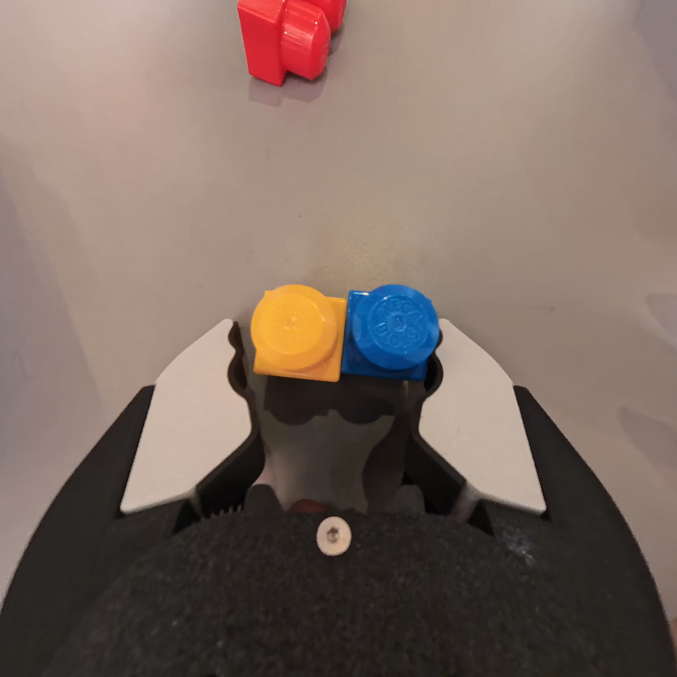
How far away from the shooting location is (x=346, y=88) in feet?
0.535

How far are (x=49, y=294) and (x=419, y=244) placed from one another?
0.630 ft

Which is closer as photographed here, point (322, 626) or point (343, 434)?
point (322, 626)

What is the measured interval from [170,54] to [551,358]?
0.270 m

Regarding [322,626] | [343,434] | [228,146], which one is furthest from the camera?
[228,146]

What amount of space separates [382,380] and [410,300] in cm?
6.1

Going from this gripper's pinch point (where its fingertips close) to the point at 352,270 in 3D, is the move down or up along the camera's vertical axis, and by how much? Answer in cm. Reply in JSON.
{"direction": "up", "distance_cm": 2.6}

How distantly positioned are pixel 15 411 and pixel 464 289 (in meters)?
0.228

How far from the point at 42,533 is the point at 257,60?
0.209 metres

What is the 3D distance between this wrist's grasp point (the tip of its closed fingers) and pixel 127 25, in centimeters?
21.7

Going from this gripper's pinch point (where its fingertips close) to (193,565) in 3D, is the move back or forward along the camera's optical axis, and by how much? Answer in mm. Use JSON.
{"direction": "back", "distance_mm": 98}

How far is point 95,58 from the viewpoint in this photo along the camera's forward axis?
165 mm

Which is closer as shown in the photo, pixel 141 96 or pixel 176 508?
pixel 176 508

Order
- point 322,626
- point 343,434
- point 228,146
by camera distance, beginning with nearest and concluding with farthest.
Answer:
point 322,626
point 343,434
point 228,146

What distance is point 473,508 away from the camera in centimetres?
6.1

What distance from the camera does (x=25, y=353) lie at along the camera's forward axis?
0.140m

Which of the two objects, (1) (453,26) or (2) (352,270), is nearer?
(2) (352,270)

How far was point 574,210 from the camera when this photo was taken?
0.153 meters

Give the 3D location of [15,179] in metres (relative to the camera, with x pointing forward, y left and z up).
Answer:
(0.154, 0.175, 0.086)

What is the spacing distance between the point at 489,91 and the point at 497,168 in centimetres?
4.9

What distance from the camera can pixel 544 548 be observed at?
51 mm

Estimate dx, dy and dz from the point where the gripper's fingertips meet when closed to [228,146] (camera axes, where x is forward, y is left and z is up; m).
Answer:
(0.014, 0.060, 0.097)

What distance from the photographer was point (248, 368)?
0.140 meters

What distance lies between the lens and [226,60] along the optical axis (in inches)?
6.51

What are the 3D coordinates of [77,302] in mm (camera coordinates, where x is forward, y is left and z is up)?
(144, 132, 18)

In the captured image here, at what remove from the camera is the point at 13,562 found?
12.6cm

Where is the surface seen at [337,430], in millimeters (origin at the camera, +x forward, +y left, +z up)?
(136, 1, -44)
